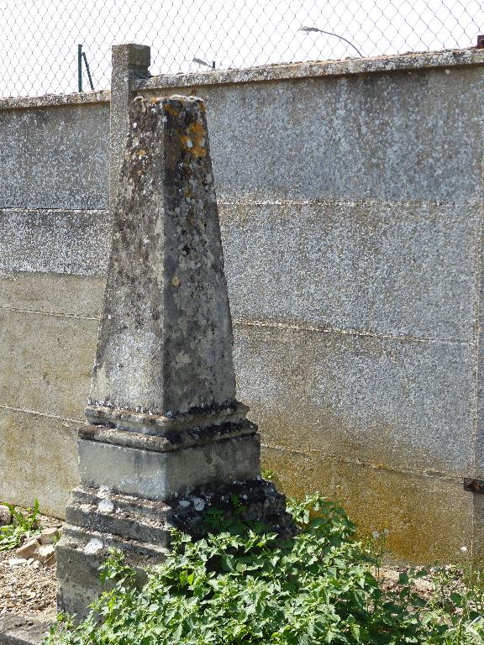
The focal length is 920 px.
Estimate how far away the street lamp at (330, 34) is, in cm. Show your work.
Opposite edges: (299, 28), (363, 56)
Physical size ~ 38.8 cm
Size in the image = sqrt((363 - 299)**2 + (56 - 28)**2) = 70 px
Depth = focal length * physical size / size in the image = 920 * 38.8 / 70 = 509.9 cm
